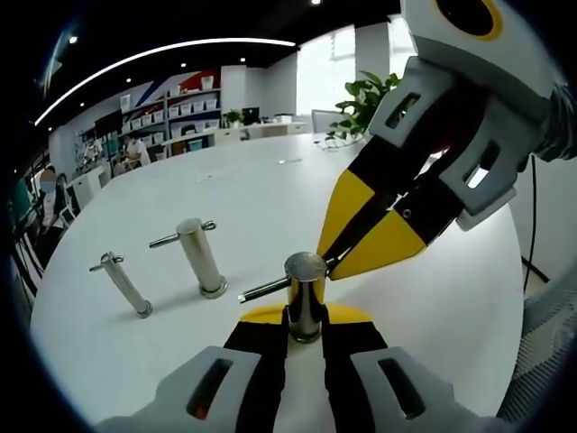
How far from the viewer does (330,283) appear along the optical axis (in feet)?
0.510

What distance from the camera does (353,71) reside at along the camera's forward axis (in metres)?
2.325

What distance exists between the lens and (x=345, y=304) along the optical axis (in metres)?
0.137

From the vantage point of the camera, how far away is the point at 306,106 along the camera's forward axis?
11.510ft

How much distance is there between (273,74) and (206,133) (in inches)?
123.45

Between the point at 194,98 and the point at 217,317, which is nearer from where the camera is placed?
the point at 217,317

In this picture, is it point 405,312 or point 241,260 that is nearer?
point 405,312

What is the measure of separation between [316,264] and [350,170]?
0.049 metres

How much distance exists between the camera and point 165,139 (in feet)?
11.391

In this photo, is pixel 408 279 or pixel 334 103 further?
pixel 334 103

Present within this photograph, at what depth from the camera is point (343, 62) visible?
240.0 centimetres

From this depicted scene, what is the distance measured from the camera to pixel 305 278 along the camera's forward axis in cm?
8.4

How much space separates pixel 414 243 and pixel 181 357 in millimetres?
155

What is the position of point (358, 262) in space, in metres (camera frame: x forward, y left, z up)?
(0.080, -0.025, -0.018)

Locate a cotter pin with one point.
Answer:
[264, 291]

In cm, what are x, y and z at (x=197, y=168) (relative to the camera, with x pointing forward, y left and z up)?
(50.2, 31.0, 15.9)

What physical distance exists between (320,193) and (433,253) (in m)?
0.201

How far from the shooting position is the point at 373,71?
1.978 metres
